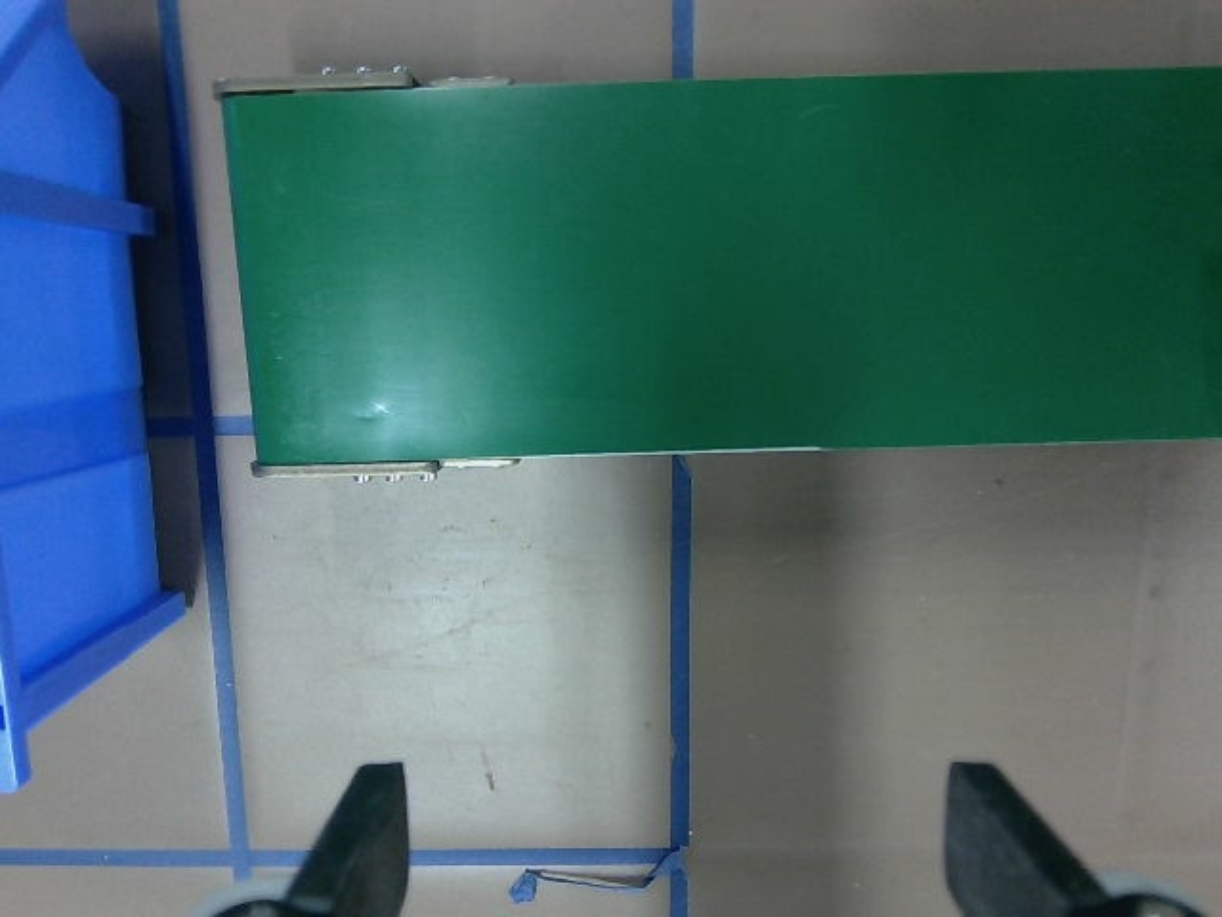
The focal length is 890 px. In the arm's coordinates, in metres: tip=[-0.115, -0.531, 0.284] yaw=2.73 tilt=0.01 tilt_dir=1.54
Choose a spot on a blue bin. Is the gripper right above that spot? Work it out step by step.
Blue bin: pixel (83, 600)
Spot straight below the gripper: (643, 505)
Gap right in the picture ≈ -0.247 m
Gap up in the picture ≈ -0.024 m
Picture right, in the arm's axes = (cos(yaw), sin(yaw)) = (cos(2.73), sin(2.73)) = (-0.916, 0.400)
Picture up, in the arm's axes = (-sin(yaw), cos(yaw)) = (-0.400, -0.916)
Move = gap right * picture right + gap up * picture up = -0.247 * (-0.916, 0.400) + (-0.024) * (-0.400, -0.916) = (0.236, -0.077) m
New position = tip + move = (-0.115, -0.531) + (0.236, -0.077) = (0.121, -0.608) m
Length of the move = sqrt(0.236^2 + (-0.077)^2) = 0.248 m
Lined up (within 0.02 m)? 0.248 >= 0.02, so no
